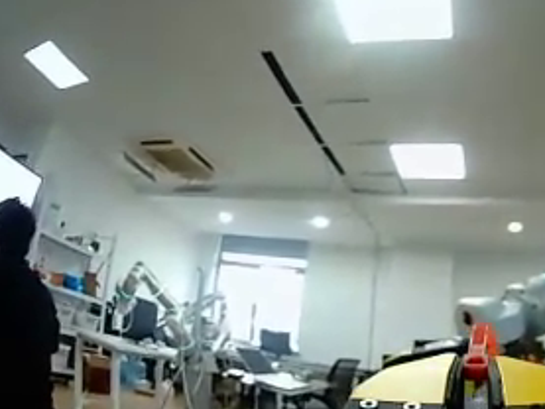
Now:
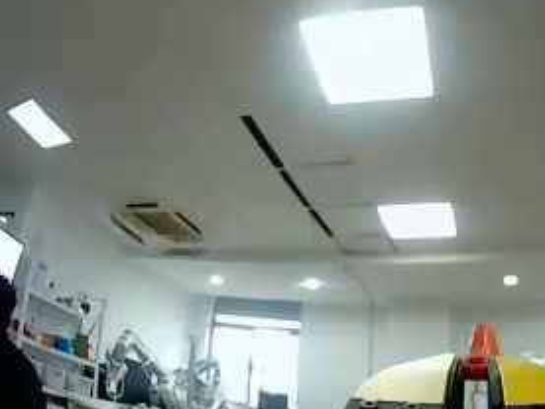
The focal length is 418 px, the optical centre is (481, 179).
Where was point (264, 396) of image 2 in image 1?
[267, 334]
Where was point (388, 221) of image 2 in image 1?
[399, 160]
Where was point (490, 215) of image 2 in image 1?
[500, 160]
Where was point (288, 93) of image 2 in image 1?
[309, 30]
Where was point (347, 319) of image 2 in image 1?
[352, 259]
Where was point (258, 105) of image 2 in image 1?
[279, 42]
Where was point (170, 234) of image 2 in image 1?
[182, 171]
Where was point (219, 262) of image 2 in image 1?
[229, 199]
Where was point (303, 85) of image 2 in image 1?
[326, 23]
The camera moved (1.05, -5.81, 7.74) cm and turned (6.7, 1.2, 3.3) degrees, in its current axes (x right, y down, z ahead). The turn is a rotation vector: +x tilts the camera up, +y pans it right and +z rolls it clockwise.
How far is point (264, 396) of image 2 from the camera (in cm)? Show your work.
Match in image 1: (267, 334)
Lens distortion: too large to triangulate
Depth ≈ 451.6 cm
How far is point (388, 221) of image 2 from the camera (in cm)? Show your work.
Match in image 1: (399, 160)
Lens distortion: small
With the camera's turn undone = (399, 160) rotated by (-6.7, -1.2, -3.3) degrees = (390, 214)
Shift in y = 214 - 221 = -7 px, too small to triangulate
Depth ≈ 342.4 cm
